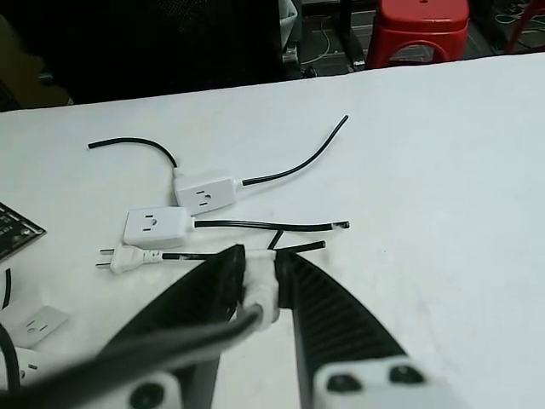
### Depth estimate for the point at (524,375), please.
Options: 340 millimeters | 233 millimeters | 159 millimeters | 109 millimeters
233 millimeters

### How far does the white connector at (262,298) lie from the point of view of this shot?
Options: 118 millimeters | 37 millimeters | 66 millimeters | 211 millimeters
118 millimeters

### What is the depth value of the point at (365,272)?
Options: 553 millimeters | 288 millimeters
288 millimeters

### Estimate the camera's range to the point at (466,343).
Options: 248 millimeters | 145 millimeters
248 millimeters

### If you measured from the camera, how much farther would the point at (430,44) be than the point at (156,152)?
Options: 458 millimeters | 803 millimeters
803 millimeters

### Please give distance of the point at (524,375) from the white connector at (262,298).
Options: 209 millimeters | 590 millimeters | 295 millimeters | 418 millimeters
209 millimeters

